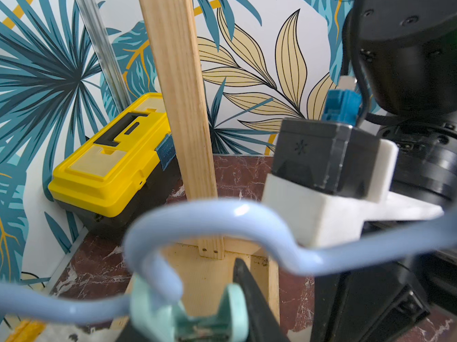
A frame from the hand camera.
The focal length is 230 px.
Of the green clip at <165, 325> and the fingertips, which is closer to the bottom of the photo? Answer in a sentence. The green clip at <165, 325> is nearer the bottom of the photo than the fingertips.
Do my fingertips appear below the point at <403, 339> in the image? No.
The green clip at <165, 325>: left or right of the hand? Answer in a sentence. The green clip at <165, 325> lies to the gripper's left.
